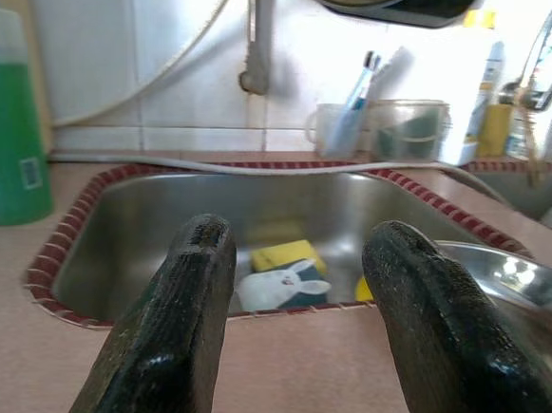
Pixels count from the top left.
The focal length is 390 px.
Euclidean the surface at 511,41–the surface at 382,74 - 24.8 centimeters
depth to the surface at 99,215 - 40.6 centimeters
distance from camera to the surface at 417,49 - 62.4 centimeters
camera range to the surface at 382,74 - 62.2 centimeters
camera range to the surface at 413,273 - 7.7 centimeters
